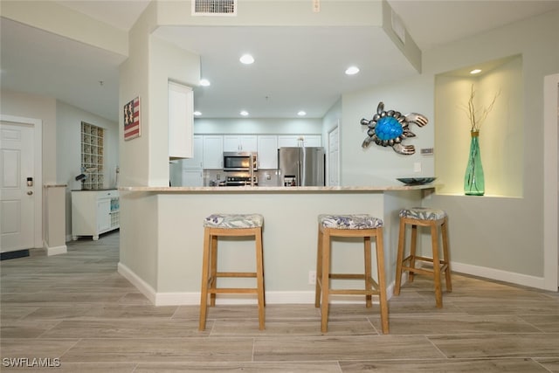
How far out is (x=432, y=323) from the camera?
6.31 feet

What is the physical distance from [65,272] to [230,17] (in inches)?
126

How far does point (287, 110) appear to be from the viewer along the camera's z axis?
17.0 ft

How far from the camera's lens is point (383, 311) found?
180cm

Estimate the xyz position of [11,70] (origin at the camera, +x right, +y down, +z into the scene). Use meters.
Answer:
(-3.15, -1.37, 3.16)

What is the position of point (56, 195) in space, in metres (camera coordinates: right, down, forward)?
(-3.22, 0.13, 3.88)

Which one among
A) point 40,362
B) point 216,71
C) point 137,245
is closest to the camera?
point 40,362

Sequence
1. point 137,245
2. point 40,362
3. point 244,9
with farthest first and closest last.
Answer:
point 137,245, point 244,9, point 40,362

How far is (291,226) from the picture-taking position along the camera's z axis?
2242mm

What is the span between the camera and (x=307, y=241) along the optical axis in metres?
2.24

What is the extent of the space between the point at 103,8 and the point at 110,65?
2.30 feet

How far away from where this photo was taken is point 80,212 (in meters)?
4.62

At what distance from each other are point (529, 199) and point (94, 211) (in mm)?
5962

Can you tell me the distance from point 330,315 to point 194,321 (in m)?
1.01

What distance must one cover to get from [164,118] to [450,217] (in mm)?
3223

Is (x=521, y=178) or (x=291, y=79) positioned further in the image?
(x=291, y=79)

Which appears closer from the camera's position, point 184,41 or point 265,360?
point 265,360

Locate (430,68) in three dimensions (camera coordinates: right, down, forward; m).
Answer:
(1.77, -1.39, 3.16)

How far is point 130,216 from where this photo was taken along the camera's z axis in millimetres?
2744

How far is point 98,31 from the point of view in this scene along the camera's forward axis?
2559mm

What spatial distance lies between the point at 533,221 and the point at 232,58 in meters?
3.37

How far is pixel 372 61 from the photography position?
2896 mm

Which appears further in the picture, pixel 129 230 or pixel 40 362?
pixel 129 230
